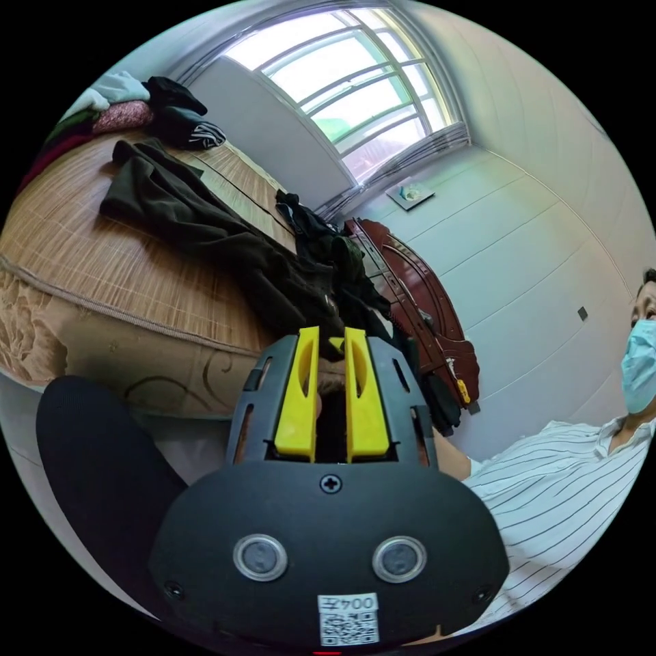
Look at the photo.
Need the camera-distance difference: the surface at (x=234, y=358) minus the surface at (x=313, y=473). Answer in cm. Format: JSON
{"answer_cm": 26}
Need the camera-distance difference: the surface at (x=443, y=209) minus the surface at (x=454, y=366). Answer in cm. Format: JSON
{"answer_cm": 45}
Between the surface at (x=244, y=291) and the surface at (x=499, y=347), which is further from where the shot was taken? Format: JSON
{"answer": "surface at (x=499, y=347)"}
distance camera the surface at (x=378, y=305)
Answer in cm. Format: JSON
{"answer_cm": 127}
